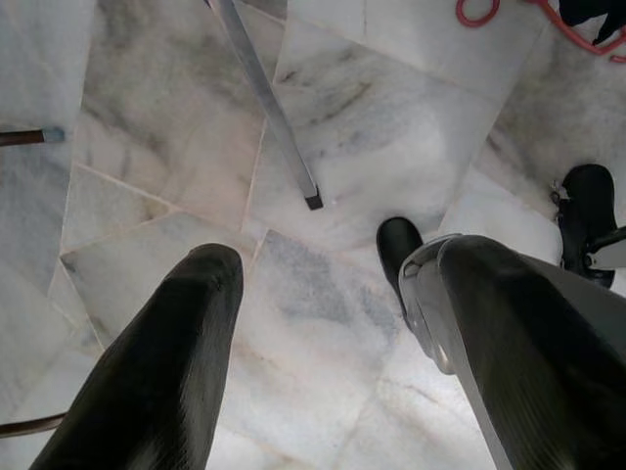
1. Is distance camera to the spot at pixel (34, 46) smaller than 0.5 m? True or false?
False.
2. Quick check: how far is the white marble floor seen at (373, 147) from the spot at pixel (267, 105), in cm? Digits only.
23.0
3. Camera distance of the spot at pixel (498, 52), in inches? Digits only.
22.7
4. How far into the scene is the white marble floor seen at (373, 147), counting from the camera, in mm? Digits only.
610
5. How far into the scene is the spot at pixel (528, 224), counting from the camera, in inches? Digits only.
23.7
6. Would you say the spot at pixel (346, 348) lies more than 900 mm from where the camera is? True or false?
False.
